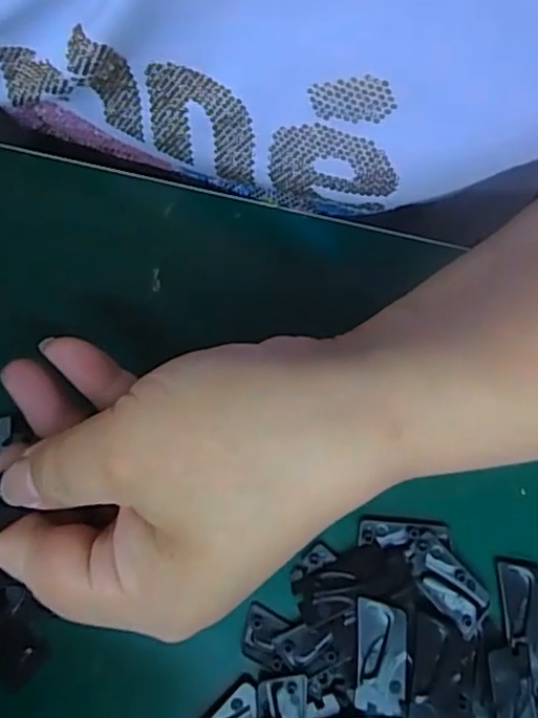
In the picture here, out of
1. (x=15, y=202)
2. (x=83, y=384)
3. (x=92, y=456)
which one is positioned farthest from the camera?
(x=15, y=202)

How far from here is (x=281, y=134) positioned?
200 millimetres

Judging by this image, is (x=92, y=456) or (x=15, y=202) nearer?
(x=92, y=456)

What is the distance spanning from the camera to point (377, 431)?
16.6 centimetres

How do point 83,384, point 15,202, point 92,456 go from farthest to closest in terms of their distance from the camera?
point 15,202 → point 83,384 → point 92,456

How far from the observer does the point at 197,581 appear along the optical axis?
16.8cm

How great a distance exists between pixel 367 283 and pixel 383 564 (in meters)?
0.11

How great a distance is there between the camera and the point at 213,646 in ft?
1.98

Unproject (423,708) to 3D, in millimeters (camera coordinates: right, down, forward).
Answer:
(50, 113, 220)

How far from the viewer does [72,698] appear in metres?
0.57

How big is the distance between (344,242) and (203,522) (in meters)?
0.15

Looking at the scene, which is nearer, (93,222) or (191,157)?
(191,157)

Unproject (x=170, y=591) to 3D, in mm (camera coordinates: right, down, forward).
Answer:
(-25, 58, 168)

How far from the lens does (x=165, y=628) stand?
0.17 metres

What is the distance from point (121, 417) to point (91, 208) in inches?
5.29

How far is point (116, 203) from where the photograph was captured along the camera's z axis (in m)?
0.28

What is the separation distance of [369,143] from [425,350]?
61 millimetres

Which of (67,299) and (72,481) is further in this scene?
(67,299)

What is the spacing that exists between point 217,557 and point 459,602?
111 millimetres

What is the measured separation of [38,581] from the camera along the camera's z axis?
18.7 centimetres

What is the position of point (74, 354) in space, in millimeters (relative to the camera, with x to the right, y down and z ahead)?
(-64, -1, 216)

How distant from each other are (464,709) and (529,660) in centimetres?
2.8

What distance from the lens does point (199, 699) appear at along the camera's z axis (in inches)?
23.02
